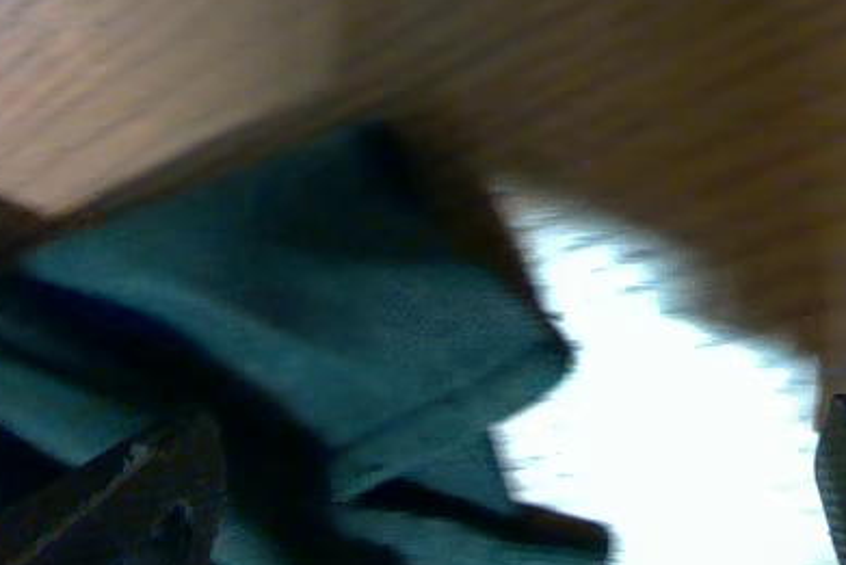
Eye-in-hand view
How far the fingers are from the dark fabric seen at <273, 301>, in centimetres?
4.6 centimetres

